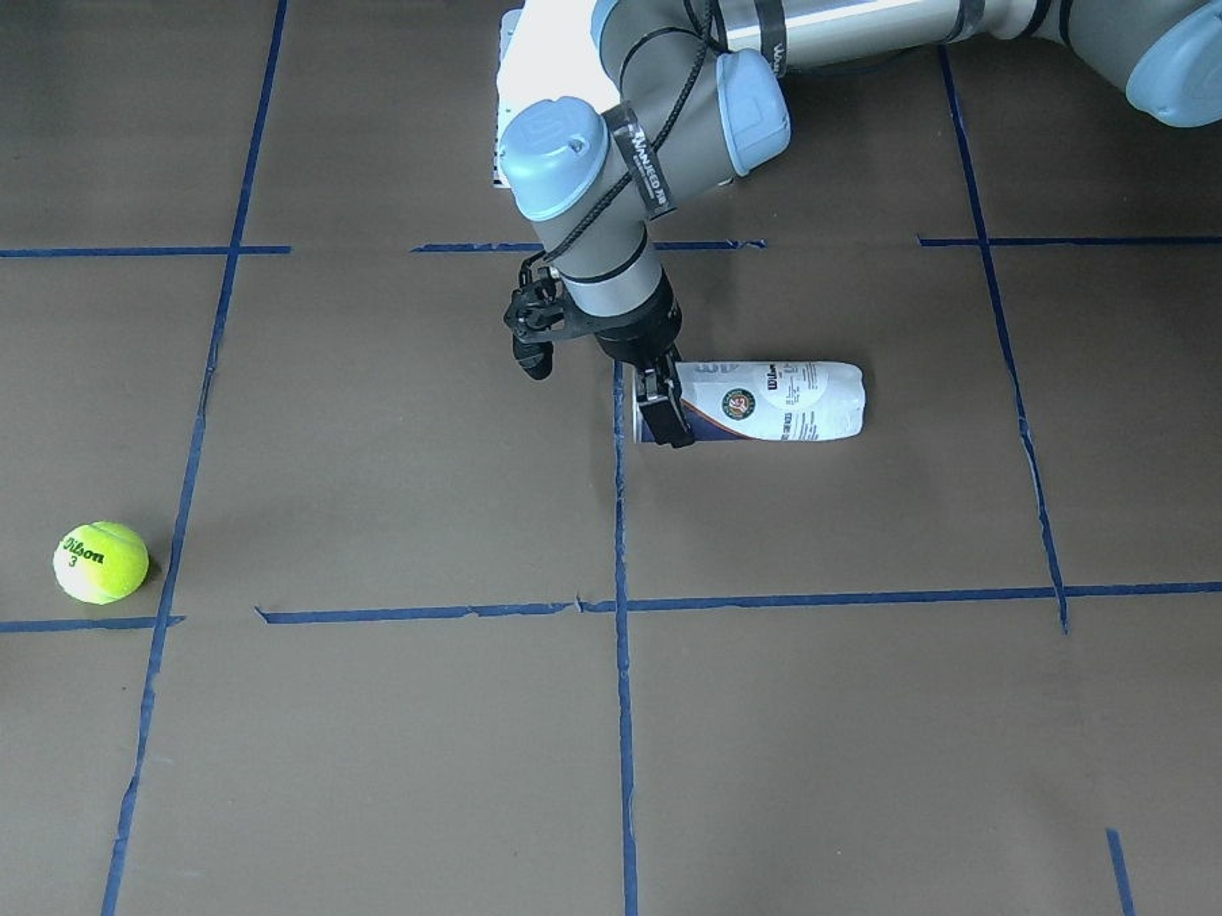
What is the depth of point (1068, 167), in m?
1.07
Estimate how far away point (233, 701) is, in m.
0.78
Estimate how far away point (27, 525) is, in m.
0.84
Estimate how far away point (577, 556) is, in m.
0.85
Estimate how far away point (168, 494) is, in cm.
85.3
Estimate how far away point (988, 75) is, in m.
1.13
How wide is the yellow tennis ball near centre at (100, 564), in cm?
7.0
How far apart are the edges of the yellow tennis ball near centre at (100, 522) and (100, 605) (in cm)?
7.1
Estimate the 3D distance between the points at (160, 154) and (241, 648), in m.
0.58
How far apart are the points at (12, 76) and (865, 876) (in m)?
1.23
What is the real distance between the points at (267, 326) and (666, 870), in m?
0.64
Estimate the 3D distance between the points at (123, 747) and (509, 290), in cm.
54.0
